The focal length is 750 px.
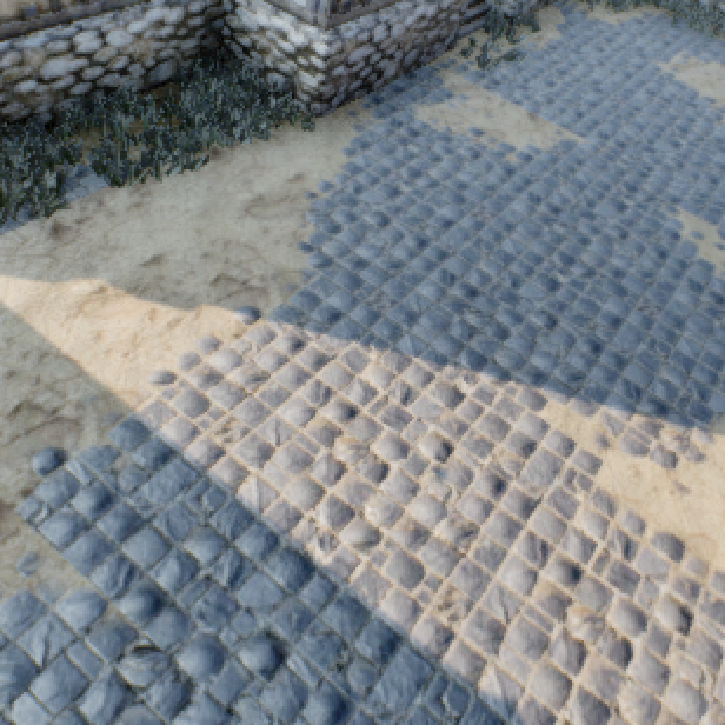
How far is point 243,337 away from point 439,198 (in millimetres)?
3070

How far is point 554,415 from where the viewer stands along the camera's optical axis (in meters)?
6.44

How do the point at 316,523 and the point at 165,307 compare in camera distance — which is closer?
the point at 316,523

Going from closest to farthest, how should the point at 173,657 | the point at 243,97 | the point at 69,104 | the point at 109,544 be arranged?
1. the point at 173,657
2. the point at 109,544
3. the point at 69,104
4. the point at 243,97

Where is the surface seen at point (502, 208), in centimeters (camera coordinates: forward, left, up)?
(833, -159, 178)

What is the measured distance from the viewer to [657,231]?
858 centimetres

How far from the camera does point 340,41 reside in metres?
8.33

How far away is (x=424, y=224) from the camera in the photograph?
7.87 metres

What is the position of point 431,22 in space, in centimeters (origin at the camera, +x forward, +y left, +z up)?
(980, -96, 470)

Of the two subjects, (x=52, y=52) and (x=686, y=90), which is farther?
(x=686, y=90)

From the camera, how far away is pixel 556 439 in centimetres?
628

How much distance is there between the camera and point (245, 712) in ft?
15.0

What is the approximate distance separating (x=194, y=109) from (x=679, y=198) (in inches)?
235

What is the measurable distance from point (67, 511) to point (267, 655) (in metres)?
1.61

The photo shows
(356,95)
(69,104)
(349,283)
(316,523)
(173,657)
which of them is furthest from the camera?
(356,95)

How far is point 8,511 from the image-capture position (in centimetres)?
507

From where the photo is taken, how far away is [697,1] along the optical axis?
45.6 feet

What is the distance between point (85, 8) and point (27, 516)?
5230 mm

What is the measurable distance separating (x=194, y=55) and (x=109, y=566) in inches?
250

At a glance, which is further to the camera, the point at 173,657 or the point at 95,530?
the point at 95,530

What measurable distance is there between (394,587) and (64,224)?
437 centimetres

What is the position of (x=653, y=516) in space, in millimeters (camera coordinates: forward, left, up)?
(5955, -2247, -1143)

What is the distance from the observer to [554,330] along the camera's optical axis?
7.14 metres
